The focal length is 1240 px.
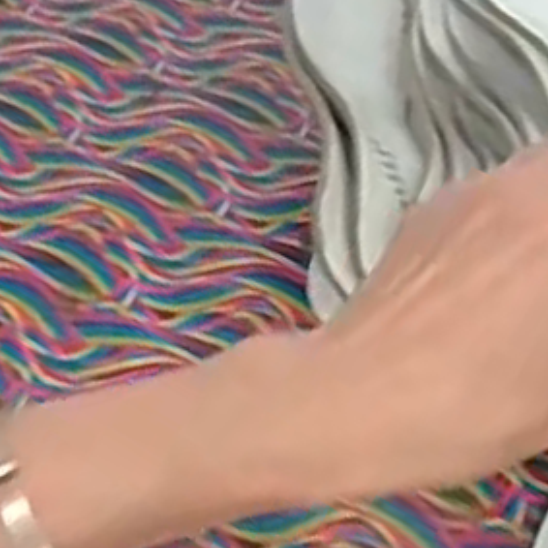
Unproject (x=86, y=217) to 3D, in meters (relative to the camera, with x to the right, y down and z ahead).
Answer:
(-0.098, -0.029, 0.640)

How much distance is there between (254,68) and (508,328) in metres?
0.448

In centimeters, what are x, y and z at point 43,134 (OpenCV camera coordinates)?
(-13.0, -7.9, 69.0)

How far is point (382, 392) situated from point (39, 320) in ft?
0.989

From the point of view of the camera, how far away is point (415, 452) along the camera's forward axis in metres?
0.322

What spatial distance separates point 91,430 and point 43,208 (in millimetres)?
351

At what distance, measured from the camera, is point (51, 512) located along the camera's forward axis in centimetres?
30.1

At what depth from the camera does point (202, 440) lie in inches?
12.34

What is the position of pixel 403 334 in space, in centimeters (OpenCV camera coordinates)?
(3.3, 1.5, 32.9)

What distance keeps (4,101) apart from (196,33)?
13.6cm

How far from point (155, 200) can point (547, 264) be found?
1.159 ft

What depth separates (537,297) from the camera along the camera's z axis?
1.087ft

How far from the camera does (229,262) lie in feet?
2.077

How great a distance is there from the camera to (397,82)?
2.177ft

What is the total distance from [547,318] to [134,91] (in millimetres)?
441

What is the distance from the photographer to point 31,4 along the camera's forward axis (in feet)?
2.554

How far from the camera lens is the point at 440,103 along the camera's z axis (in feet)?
2.139

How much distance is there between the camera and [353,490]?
0.319 m
